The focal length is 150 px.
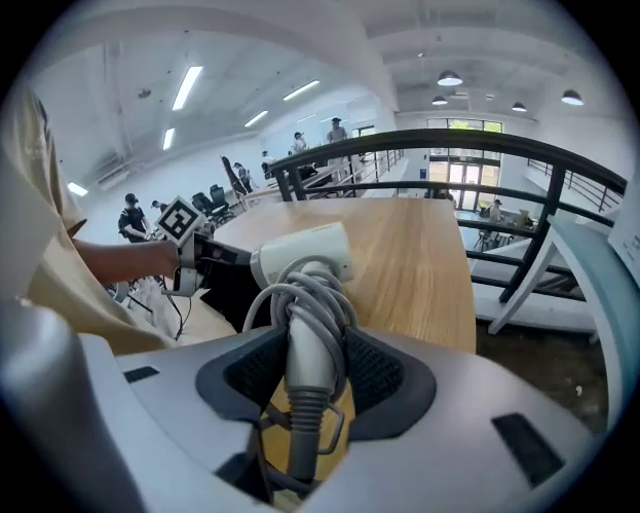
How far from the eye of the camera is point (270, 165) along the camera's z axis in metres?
0.95

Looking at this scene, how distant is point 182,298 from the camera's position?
1.230 feet

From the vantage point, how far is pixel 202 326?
11.15 inches

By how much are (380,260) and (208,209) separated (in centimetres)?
536.3

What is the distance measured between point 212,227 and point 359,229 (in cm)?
38.0

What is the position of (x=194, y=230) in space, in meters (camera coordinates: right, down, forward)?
(-0.205, -0.041, 0.210)

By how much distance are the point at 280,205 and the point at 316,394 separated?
0.96 meters

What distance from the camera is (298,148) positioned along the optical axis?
3.50 meters

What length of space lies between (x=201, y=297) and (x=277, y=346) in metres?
0.40

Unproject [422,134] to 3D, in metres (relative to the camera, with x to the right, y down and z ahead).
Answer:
(0.416, -0.485, 0.455)

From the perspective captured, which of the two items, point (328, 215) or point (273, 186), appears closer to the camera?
point (328, 215)

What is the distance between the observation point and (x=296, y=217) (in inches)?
26.25

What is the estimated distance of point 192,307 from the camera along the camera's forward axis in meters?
0.34

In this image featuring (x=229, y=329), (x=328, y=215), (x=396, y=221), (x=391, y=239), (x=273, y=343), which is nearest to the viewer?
(x=273, y=343)

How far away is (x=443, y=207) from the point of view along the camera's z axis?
45.0cm

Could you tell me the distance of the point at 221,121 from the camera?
13.359 ft

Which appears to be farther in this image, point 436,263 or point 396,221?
point 396,221

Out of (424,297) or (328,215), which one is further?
(328,215)

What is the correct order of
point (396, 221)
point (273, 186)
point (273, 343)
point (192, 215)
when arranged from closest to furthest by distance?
point (273, 343) → point (192, 215) → point (396, 221) → point (273, 186)

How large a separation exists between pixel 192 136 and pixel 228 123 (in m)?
1.51

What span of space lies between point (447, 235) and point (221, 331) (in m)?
0.57

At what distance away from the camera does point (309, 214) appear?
25.69 inches

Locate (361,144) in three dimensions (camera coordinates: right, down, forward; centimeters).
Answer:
(19.3, -51.5, 60.9)
